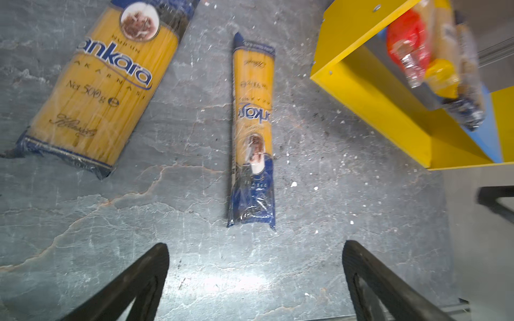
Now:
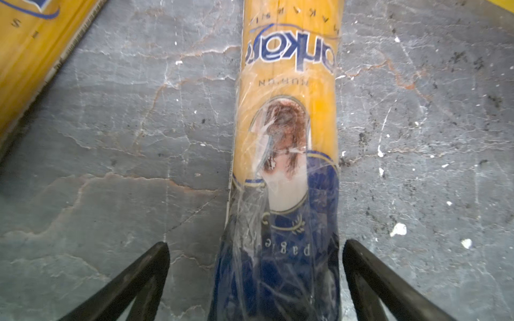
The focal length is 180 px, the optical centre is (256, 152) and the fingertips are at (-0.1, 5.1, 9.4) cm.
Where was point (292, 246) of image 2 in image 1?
[260, 184]
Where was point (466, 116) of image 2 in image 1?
[317, 139]
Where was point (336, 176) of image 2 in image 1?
[272, 163]
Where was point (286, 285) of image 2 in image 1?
[260, 195]
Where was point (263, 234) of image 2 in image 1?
[251, 181]
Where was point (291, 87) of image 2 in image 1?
[258, 129]
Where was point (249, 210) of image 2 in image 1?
[245, 174]
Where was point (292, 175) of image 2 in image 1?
[259, 161]
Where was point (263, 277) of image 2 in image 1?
[252, 194]
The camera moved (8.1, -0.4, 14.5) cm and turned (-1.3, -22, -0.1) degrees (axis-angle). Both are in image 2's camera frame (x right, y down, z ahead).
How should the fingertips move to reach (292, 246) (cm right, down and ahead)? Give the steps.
In image 1: (260, 184)
Lens distortion: small
Without the rotation = (260, 184) rotated by (1.3, 22, 0.1) degrees = (333, 182)
Parallax in y = 182 - 246 = -64 px
Pixels from centre = 182 - 152 = 30 px
Depth = (focal length * move down - pixels from centre * move ahead) / parallax = (180 * (-0.4) - 30 * 14.5) / (-64) = (-72 - 435) / (-64) = -507 / (-64) = 7.9 cm
Right of the camera: about 1.6 cm
Down from the camera: about 3.9 cm
Offset = (right, down, depth) - fingertips = (1.6, 3.9, 7.9) - (-0.1, 5.1, 9.4) = (1.7, -1.2, -1.5) cm
Between the fingers? maybe
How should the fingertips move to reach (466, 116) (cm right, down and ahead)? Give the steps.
In image 1: (317, 139)
Lens distortion: small
Without the rotation = (317, 139) rotated by (1.3, 22, 0.1) degrees = (411, 131)
Parallax in x = 411 - 466 = -55 px
Pixels from centre = 411 - 256 = 155 px
Depth = (focal length * move right - pixels from centre * move ahead) / parallax = (180 * 8.1 - 155 * 14.5) / (-55) = (1458 - 2247.5) / (-55) = -789.5 / (-55) = 14.4 cm
Right of the camera: about 16.8 cm
Down from the camera: about -2.7 cm
Offset = (right, down, depth) - fingertips = (16.8, -2.7, 14.4) - (-0.1, 5.1, 9.4) = (16.9, -7.8, 5.0) cm
Between the fingers? no
